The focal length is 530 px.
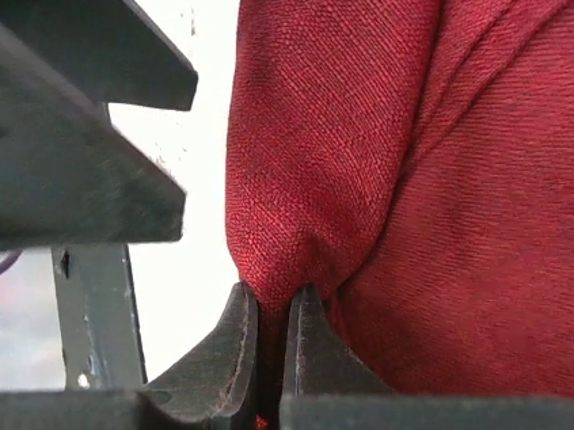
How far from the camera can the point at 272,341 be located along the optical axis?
0.100 meters

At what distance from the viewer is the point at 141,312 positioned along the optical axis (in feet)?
0.900

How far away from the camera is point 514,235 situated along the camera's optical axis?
4.40 inches

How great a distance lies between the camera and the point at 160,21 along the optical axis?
246mm

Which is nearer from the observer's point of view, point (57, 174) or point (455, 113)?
point (57, 174)

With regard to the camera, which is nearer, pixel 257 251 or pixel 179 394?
pixel 179 394

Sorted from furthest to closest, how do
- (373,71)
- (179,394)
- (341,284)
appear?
1. (341,284)
2. (373,71)
3. (179,394)

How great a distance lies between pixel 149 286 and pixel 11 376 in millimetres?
348

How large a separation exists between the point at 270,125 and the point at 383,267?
0.046 meters

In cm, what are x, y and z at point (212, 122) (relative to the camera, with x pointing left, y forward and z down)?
(2.9, 21.3, -3.6)

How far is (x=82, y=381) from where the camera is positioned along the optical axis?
0.342m

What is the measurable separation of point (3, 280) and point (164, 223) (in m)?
0.515

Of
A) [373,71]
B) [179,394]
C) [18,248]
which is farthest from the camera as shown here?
[373,71]

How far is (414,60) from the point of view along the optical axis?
0.118m

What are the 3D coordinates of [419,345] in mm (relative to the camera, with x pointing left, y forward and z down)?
(-33, 129, 32)

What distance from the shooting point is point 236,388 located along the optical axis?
0.078 metres

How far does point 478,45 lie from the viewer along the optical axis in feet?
0.377

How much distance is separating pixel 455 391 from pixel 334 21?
90 mm

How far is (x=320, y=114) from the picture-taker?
0.414ft

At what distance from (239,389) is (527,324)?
0.066 m

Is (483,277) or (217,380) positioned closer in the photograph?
(217,380)

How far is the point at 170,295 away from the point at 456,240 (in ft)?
0.524

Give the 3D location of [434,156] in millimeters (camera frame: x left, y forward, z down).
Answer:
(-35, 126, -14)
